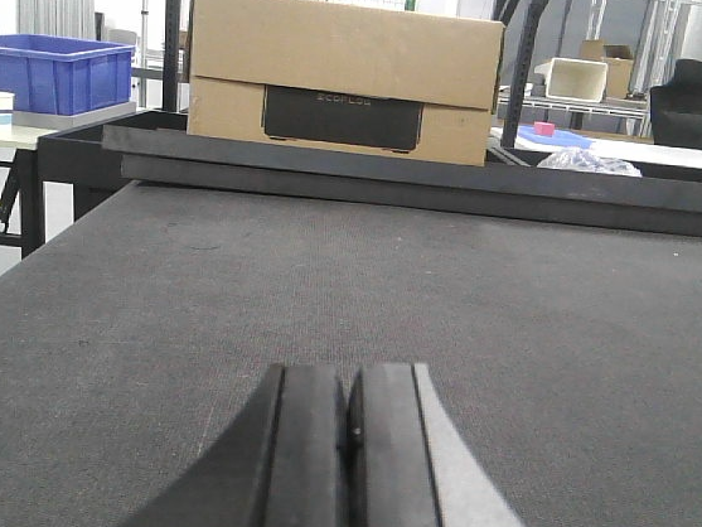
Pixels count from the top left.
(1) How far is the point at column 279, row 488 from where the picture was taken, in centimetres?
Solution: 8.2 cm
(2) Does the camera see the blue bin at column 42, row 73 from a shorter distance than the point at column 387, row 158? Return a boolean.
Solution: False
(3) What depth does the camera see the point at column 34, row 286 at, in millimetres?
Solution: 558 mm
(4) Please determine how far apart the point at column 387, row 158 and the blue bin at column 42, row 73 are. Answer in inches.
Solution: 36.7 in
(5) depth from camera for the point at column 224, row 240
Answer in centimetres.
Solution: 72.3 cm
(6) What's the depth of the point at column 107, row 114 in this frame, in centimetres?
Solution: 160.7 cm
